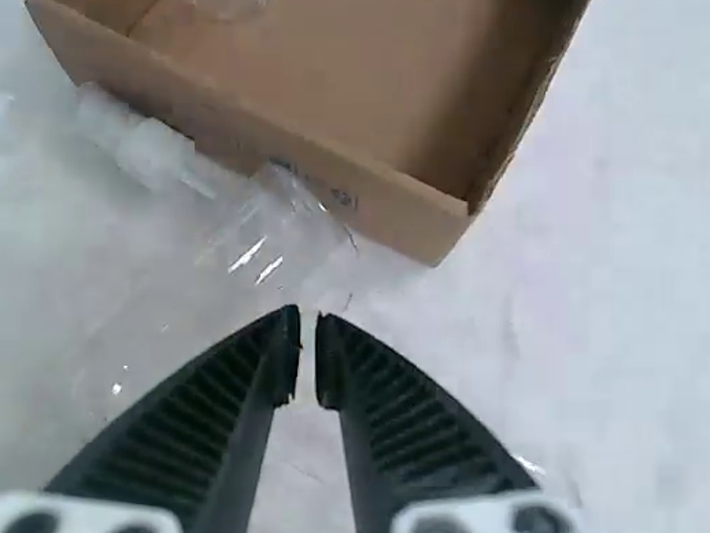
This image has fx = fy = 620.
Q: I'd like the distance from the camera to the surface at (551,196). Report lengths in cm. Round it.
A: 24 centimetres
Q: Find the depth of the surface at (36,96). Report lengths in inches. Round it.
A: 9 inches
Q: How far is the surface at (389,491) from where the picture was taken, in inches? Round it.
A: 3 inches
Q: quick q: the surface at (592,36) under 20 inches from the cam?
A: Yes
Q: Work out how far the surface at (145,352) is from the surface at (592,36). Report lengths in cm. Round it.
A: 22 centimetres
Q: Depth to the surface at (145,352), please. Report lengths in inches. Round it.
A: 8 inches
